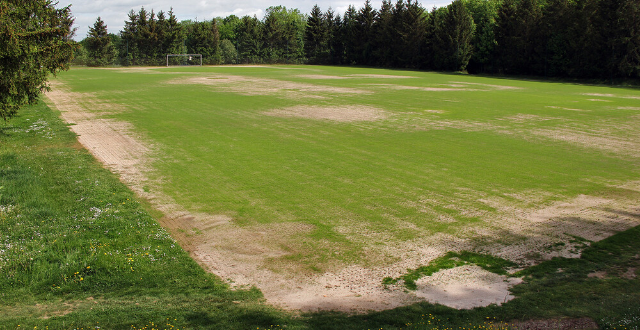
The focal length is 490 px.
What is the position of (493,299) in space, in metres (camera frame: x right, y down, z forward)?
(2.32, 1.79, 6.50)

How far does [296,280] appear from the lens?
23.6 ft

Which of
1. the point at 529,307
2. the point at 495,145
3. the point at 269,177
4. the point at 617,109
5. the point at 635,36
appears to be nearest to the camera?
the point at 529,307

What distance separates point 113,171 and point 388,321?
9879 millimetres

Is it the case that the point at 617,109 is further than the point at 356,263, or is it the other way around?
the point at 617,109

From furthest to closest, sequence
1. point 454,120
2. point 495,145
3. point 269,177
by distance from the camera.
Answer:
1. point 454,120
2. point 495,145
3. point 269,177

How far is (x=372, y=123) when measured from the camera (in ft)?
68.1

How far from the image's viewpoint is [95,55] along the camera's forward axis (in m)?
78.4

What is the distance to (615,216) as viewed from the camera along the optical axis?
995 cm

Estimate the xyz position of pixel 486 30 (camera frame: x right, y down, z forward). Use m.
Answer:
(24.02, -19.37, 70.12)

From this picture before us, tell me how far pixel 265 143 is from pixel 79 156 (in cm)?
577

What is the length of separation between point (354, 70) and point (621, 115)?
2032 inches

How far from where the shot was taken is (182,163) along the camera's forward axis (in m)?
13.9

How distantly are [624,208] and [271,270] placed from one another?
26.0 ft

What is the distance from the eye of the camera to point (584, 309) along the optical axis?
232 inches

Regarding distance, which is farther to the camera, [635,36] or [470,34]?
[470,34]

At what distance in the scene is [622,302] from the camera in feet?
19.9

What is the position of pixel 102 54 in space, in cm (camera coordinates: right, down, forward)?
(-3538, -1792, 7925)

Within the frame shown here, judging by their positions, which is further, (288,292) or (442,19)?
(442,19)

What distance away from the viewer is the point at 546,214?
9.96m

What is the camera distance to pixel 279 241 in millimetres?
8672

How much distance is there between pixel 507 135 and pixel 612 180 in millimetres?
6119

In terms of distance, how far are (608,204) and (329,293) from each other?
7440 millimetres
